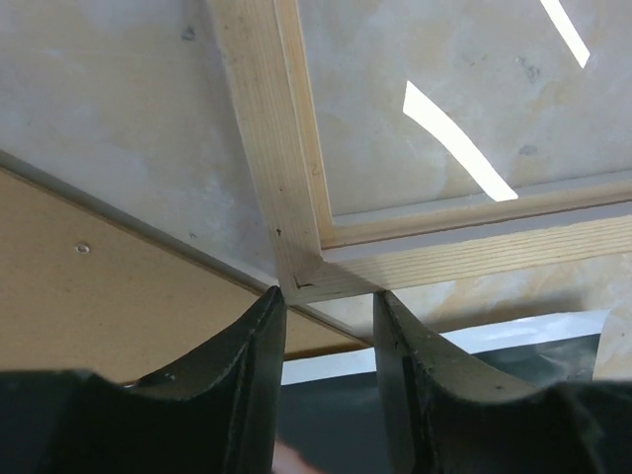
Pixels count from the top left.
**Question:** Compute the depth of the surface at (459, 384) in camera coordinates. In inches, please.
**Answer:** 2.6 inches, roughly.

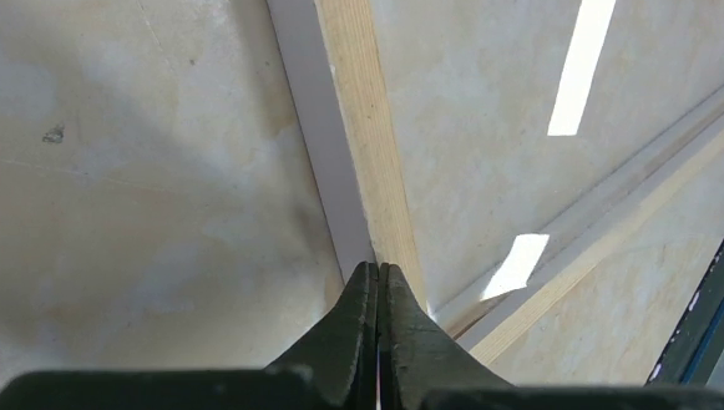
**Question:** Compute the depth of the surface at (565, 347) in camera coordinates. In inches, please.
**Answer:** 11.2 inches, roughly.

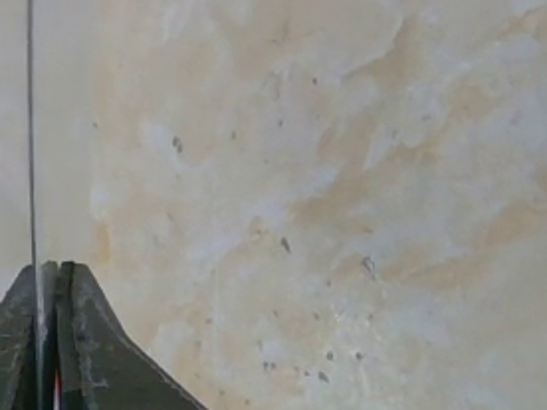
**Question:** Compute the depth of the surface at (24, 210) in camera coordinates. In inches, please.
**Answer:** 14.2 inches, roughly.

